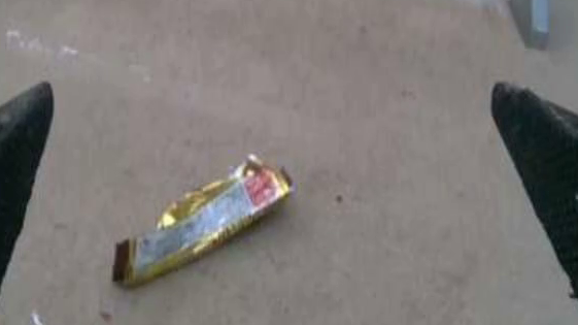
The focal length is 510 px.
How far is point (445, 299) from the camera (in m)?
0.480
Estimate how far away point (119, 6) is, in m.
0.848
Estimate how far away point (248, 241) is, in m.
0.515
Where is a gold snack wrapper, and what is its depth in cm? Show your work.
Pixel: (215, 212)
Opposite edges: (112, 279), (280, 168)
Size in pixels = sqrt((280 - 112)**2 + (279 - 168)**2) = 201 px
True size ~ 19.1 cm
Distance from the camera = focal length * true size / size in pixels = 510 * 19.1 / 201 = 48.5 cm
